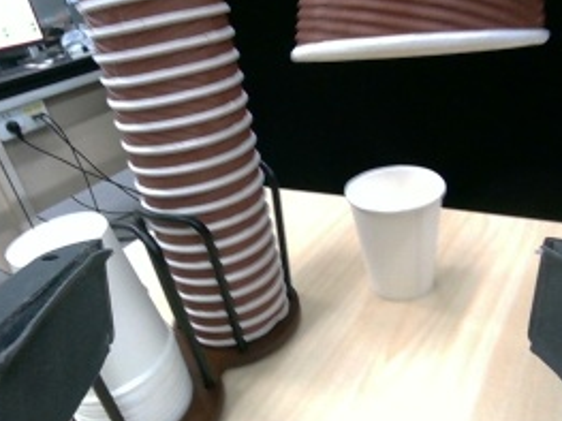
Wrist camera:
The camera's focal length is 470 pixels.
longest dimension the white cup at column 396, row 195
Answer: 0.105 m
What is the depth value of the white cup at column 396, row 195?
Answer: 0.379 m
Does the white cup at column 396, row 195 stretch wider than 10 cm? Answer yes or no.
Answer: no
